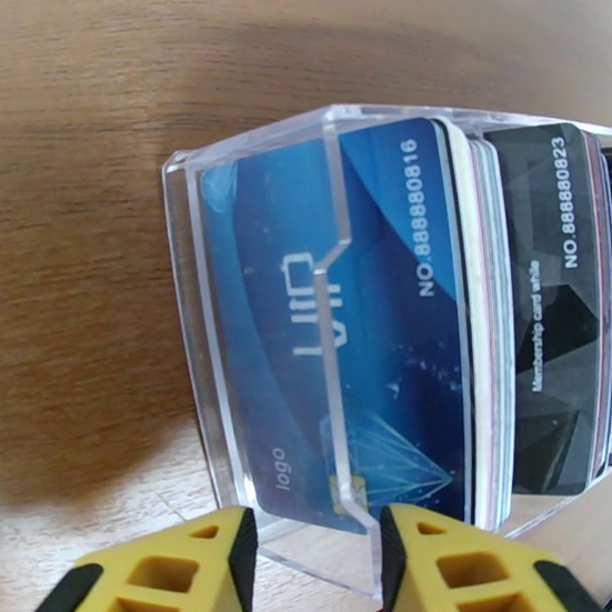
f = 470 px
<question>fingertips to the black VIP credit card at (x=559, y=223) under 5.6 centimetres? Write 1 for yes and 0 for no.</question>
<answer>0</answer>
<question>gripper to the blue card at (x=268, y=212): go left or go right?</question>
<answer>Left.</answer>
